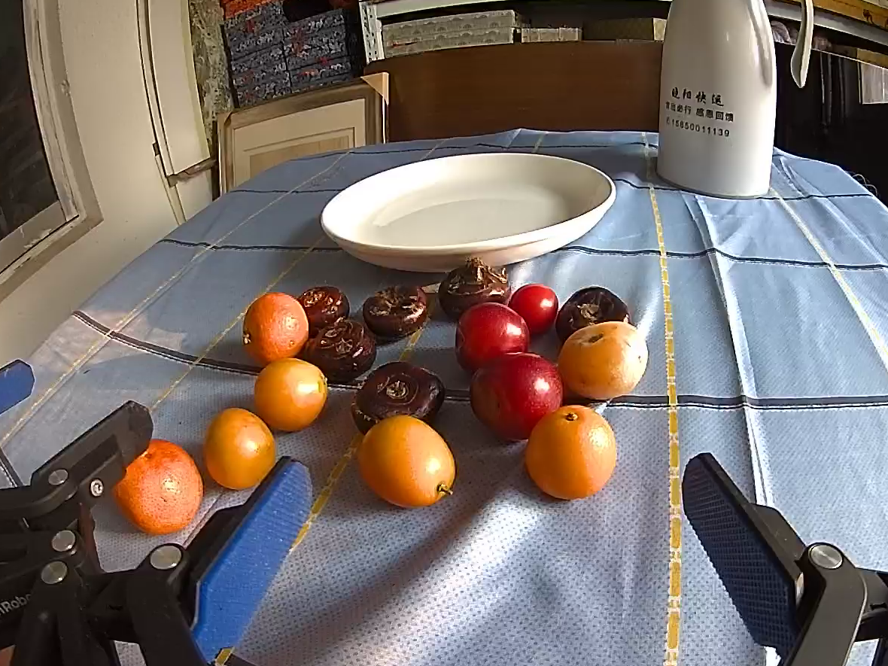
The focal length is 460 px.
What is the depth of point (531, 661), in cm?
12.6
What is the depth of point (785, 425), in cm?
19.8
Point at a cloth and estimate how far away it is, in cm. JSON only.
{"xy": [480, 643], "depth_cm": 13.3}
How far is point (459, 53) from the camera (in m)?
1.145
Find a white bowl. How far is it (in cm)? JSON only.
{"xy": [505, 208], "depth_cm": 43.0}
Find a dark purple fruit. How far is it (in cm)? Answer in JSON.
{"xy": [396, 388], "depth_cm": 21.9}
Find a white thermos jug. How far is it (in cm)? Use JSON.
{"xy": [719, 52], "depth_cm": 37.7}
